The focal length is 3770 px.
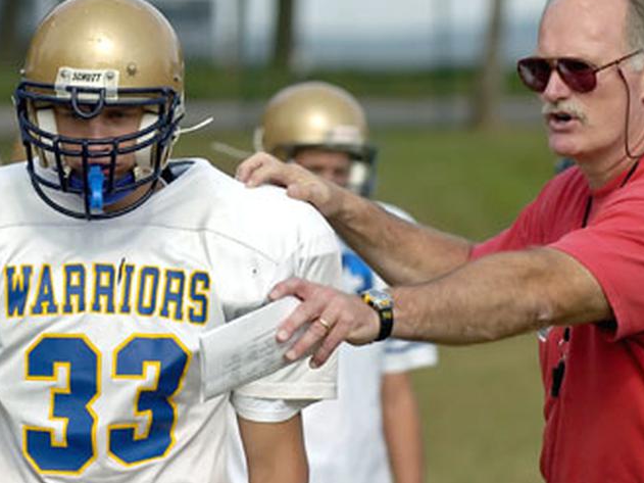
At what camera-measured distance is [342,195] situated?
8735mm

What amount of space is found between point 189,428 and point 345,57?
57627 millimetres

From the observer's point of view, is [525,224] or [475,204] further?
[475,204]

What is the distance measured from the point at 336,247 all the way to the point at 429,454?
13454 millimetres

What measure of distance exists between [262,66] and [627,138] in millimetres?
46012

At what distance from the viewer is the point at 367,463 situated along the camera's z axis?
1217cm

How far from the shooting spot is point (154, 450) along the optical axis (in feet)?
24.4

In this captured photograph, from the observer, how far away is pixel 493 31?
1874 inches

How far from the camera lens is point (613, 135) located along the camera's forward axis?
8219mm

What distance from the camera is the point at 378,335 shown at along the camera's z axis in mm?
7248

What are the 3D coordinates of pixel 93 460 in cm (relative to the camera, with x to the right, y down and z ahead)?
(-45, 43, 740)

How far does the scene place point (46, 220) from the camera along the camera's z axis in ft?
25.0

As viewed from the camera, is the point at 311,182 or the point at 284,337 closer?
the point at 284,337

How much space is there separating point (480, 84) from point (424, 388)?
75.3 feet

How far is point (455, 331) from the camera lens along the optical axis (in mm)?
7640

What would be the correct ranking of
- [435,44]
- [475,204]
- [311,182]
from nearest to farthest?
[311,182]
[475,204]
[435,44]

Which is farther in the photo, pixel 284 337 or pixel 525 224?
pixel 525 224

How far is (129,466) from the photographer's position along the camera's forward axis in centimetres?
740

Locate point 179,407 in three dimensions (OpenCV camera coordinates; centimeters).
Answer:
(-28, 33, 745)

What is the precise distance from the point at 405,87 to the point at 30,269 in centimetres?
4946

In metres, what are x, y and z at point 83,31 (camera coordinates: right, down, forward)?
(-0.48, -0.42, 7.56)

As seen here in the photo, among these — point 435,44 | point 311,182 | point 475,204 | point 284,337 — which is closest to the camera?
point 284,337

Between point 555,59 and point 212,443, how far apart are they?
1.29 meters
